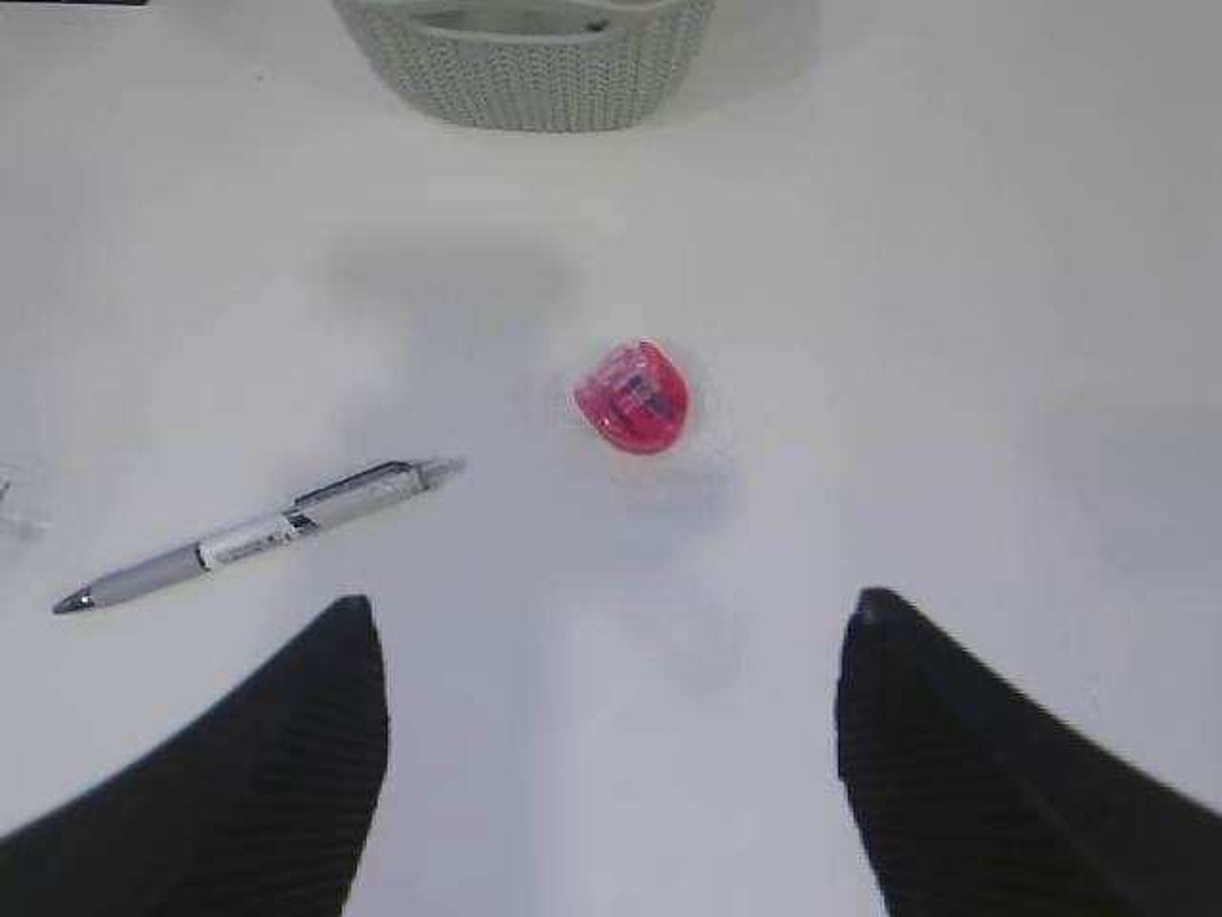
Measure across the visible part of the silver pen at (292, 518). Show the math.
True size ≈ 15.2 cm
Opposite edges: (56, 606), (457, 458)
Size in the image = √((457 - 56)² + (606 - 458)²) = 427 px
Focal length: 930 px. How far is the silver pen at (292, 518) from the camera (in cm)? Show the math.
Depth = focal length · true size / size in the image = 930 · 15.2 / 427 = 33.1 cm
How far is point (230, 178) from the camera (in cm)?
39.9
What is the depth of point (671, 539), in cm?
35.5
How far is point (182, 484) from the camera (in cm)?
36.1
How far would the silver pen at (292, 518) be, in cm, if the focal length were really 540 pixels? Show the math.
Depth = focal length · true size / size in the image = 540 · 15.2 / 427 = 19.2 cm
